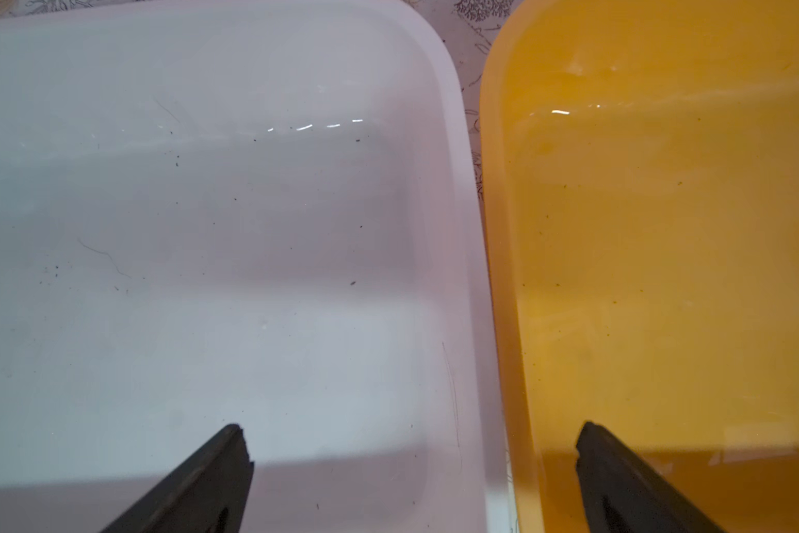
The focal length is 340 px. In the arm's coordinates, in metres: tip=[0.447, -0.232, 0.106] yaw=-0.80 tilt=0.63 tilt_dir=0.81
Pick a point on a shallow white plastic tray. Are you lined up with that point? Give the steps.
Shallow white plastic tray: at (211, 245)
Going straight down, the gripper lands at: (421, 370)
Offset right in the image: about -0.117 m
Offset up in the image: about 0.063 m
Image right, in the arm's axes = (cos(yaw), sin(yaw)) = (cos(-0.80), sin(-0.80)) = (0.697, -0.717)
Image up, in the arm's axes = (-sin(yaw), cos(yaw)) = (0.717, 0.697)
Move = offset right * image right + offset up * image up = -0.117 * (0.697, -0.717) + 0.063 * (0.717, 0.697) = (-0.036, 0.128) m
New position = tip + move = (0.447, -0.232) + (-0.036, 0.128) = (0.411, -0.104) m
Length of the move = sqrt((-0.036)^2 + 0.128^2) = 0.133 m
Lined up (within 0.02 m)? 0.133 >= 0.02, so no
